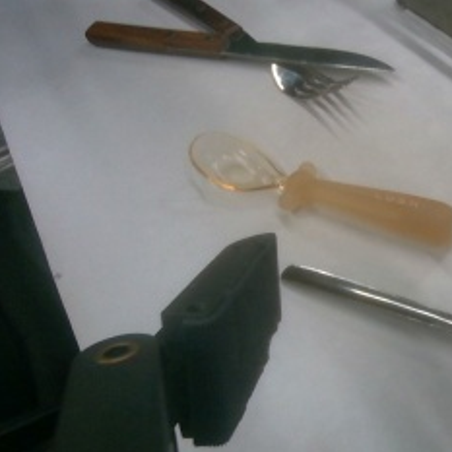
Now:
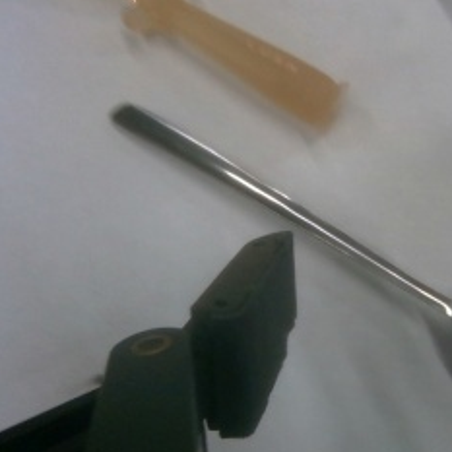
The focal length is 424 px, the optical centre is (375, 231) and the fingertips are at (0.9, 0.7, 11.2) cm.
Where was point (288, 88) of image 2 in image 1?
[413, 220]
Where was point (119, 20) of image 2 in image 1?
[275, 205]
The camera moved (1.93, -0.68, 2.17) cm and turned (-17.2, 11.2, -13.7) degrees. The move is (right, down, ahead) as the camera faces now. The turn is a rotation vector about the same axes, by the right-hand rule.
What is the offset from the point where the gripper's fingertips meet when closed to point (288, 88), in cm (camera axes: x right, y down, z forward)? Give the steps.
Same point in image 1: (413, 220)
Lens distortion: small
Without the rotation = (413, 220) rotated by (17.2, -11.2, 13.7) degrees = (347, 88)
Disparity in x = 347 - 288 = 59 px
Pixels from centre = 347 - 375 = -28 px
Depth = (focal length × move right - pixels from centre × move ahead) / disparity = (424 × 1.93 - (-28) × 2.17) / 59 = (818.32 - (-60.76)) / 59 = 879.08 / 59 = 14.9 cm
Right of the camera = (x - centre x) × depth / focal length = (288 - 375) × 14.9 / 424 = -3.1 cm
Down from the camera = (y - centre y) × depth / focal length = (88 - 231) × 14.9 / 424 = -5.0 cm
From the fingertips = (right, down, depth) - fingertips = (-3.1, -5.0, 14.9) - (0.9, 0.7, 11.2) = (-4.0, -5.7, 3.7) cm
Would closing now pinch that exact spot? no
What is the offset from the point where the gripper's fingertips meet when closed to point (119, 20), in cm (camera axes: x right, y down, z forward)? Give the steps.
Same point in image 1: (275, 205)
Lens distortion: small
Without the rotation = (275, 205) rotated by (17.2, -11.2, 13.7) degrees = (198, 26)
Disparity in x = 198 - 119 = 79 px
Pixels from centre = 198 - 375 = -177 px
Depth = (focal length × move right - pixels from centre × move ahead) / disparity = (424 × 1.93 - (-177) × 2.17) / 79 = (818.32 - (-384.09)) / 79 = 1202.41 / 79 = 15.2 cm
Right of the camera ≈ -9.3 cm
Down from the camera ≈ -7.7 cm
From the fingertips = (right, down, depth) - fingertips = (-9.3, -7.7, 15.2) - (0.9, 0.7, 11.2) = (-10.2, -8.4, 4.0) cm
Would closing now pinch that exact spot? no
